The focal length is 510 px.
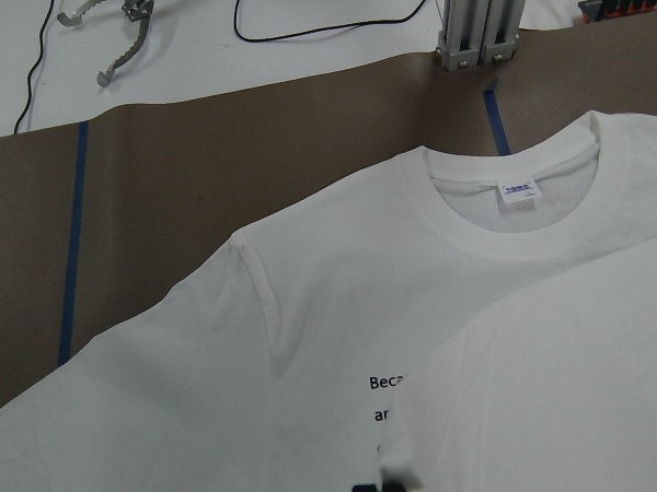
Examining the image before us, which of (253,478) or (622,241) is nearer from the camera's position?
(253,478)

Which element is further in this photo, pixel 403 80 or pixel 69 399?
pixel 403 80

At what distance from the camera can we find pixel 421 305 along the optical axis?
15.67 inches

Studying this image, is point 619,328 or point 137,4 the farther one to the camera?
point 137,4

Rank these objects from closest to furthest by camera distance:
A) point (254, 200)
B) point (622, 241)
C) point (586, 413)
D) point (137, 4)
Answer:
point (586, 413)
point (622, 241)
point (254, 200)
point (137, 4)

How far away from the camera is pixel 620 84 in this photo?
45.1 cm

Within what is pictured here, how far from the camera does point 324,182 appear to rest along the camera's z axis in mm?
456

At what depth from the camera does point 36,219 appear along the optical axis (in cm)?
48.6

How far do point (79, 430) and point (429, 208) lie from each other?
334 mm

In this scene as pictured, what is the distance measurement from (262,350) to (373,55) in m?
0.416

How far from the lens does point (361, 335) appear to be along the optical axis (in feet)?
1.297

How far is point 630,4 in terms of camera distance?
564 mm

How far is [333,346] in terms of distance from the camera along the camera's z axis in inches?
15.56

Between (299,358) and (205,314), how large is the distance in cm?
8.9

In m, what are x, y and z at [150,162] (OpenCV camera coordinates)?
(-0.172, -0.081, 0.492)

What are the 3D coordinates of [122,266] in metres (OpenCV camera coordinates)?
(-0.183, 0.018, 0.452)

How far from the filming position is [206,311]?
42.3 cm

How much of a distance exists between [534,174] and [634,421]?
20.3cm

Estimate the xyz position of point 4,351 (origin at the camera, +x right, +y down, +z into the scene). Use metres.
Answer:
(-0.277, 0.090, 0.436)

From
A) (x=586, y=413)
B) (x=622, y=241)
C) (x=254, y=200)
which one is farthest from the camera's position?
(x=254, y=200)

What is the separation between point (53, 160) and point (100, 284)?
0.511 ft

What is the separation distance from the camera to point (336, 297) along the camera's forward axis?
1.347ft

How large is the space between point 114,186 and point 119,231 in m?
0.050
